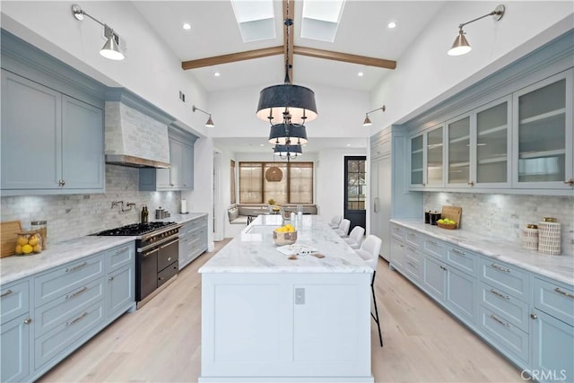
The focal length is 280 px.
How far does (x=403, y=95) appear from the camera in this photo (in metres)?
4.41

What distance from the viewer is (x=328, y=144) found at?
738 cm

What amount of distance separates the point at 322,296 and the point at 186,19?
380 cm

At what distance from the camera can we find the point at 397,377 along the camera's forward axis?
6.93ft

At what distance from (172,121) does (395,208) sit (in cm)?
408

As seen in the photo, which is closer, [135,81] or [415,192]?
[135,81]

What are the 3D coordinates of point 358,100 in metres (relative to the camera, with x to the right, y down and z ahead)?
(1.57, -2.00, 6.11)

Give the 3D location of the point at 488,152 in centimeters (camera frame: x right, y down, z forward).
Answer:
(209, -40, 288)

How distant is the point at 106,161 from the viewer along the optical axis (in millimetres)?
3225

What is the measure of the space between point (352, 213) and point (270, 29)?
5977 mm

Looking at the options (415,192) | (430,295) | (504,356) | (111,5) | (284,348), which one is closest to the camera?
(284,348)

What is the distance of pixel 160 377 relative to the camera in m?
2.12

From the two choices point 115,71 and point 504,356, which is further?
point 115,71

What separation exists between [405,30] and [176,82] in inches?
141

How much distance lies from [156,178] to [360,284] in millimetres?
3651

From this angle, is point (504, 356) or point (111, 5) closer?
point (504, 356)

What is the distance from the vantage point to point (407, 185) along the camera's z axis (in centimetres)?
482

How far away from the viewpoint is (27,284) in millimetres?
1922

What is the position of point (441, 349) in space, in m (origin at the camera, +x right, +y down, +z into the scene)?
(1.38, 1.41, 2.48)

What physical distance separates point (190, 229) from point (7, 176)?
125 inches

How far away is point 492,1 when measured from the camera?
8.09ft

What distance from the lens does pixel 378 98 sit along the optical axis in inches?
221

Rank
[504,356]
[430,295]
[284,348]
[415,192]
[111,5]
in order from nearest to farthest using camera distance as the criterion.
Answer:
1. [284,348]
2. [504,356]
3. [111,5]
4. [430,295]
5. [415,192]
